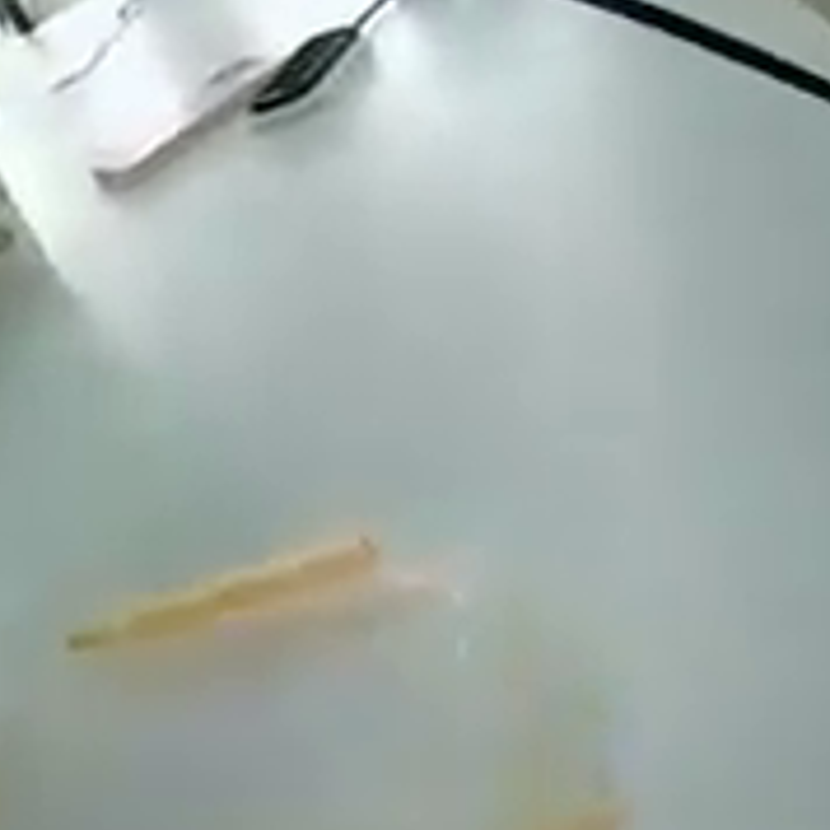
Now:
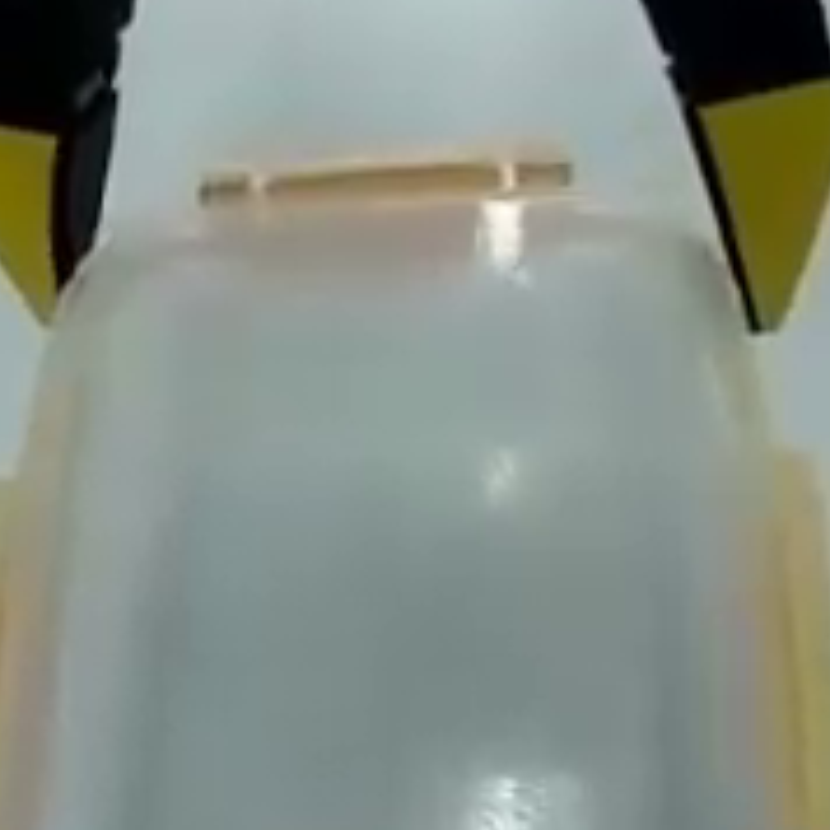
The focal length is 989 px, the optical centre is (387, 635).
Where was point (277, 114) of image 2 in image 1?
[224, 754]
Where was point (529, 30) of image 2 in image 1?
[496, 563]
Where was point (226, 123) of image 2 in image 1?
[173, 772]
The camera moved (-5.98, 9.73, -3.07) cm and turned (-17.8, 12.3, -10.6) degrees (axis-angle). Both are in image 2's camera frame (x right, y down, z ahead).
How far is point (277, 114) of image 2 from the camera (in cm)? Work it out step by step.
Same point in image 1: (224, 754)
Lens distortion: too large to triangulate
Depth ≈ 26.5 cm
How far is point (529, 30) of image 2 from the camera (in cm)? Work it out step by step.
Same point in image 1: (496, 563)
Lens distortion: too large to triangulate
Depth ≈ 26.9 cm
